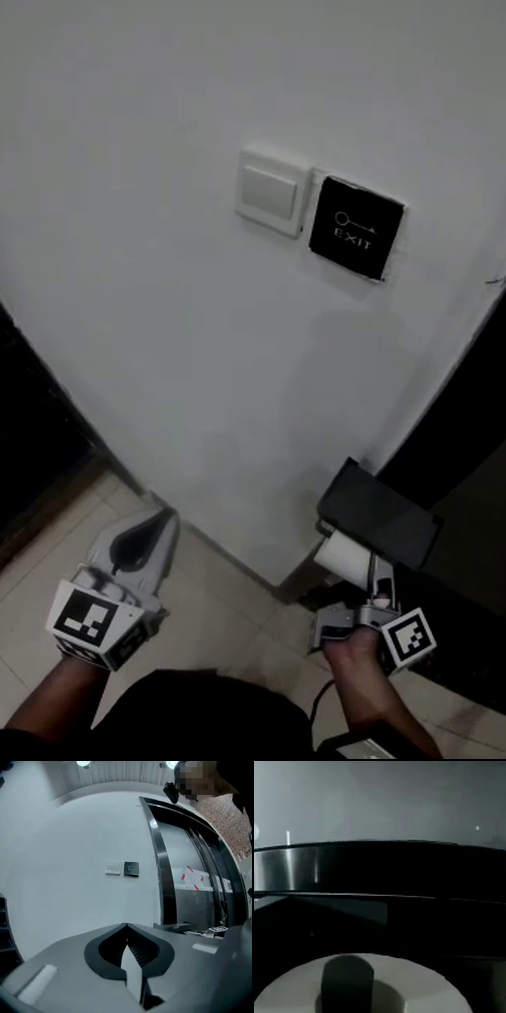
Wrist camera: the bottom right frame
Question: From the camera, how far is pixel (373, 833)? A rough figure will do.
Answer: Roughly 34 centimetres.

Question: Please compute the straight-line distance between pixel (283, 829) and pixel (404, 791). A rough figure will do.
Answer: Roughly 25 centimetres.

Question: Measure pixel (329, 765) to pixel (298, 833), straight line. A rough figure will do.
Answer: Roughly 15 centimetres.

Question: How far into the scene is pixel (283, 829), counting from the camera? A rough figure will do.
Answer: Roughly 35 centimetres.

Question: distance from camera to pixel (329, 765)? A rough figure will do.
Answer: Roughly 32 centimetres.

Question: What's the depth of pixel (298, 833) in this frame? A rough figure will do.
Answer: Roughly 35 centimetres.

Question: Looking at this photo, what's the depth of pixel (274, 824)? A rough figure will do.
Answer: Roughly 35 centimetres.

